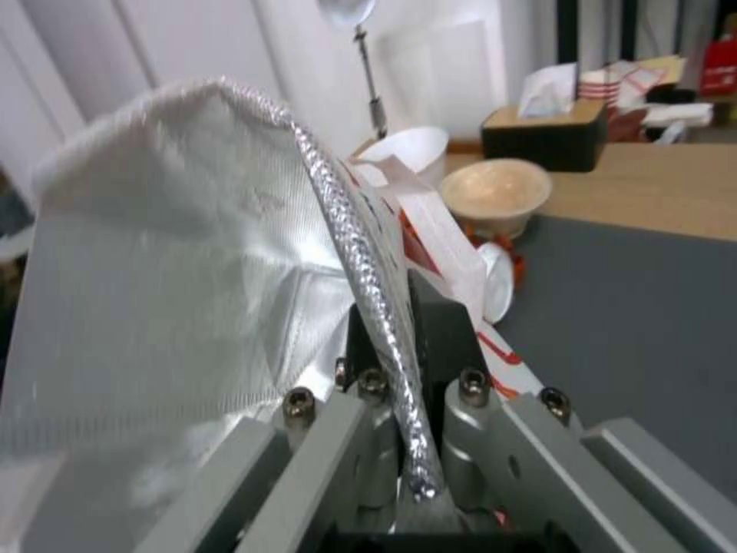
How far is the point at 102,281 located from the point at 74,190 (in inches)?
1.55

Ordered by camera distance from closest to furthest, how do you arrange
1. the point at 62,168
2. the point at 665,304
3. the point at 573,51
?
the point at 62,168
the point at 665,304
the point at 573,51

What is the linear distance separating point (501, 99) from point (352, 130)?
555 mm

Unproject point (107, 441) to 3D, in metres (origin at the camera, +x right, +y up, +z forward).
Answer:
(-0.145, -0.066, 0.204)

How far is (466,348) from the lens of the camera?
0.113 meters

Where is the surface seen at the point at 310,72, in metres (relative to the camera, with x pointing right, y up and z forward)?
(-0.204, 0.532, 1.270)

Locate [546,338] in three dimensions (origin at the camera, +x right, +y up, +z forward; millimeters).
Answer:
(230, -57, 486)

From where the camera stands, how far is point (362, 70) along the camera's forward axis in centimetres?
110.9

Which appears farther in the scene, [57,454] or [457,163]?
[457,163]

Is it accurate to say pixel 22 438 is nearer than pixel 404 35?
Yes

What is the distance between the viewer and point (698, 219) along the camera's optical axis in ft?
1.766

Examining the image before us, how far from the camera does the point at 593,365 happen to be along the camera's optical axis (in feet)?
1.435

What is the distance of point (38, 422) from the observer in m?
0.190

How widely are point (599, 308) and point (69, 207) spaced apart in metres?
0.549

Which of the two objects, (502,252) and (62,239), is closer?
(62,239)

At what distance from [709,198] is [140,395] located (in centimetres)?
74.7

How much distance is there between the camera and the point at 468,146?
93.9 centimetres

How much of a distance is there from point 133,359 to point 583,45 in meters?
1.282

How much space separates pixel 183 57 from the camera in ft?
3.743

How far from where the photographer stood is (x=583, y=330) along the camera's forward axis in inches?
18.70

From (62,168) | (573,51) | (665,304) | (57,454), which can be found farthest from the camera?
(573,51)

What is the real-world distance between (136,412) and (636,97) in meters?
1.288

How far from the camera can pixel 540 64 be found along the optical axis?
0.913 meters
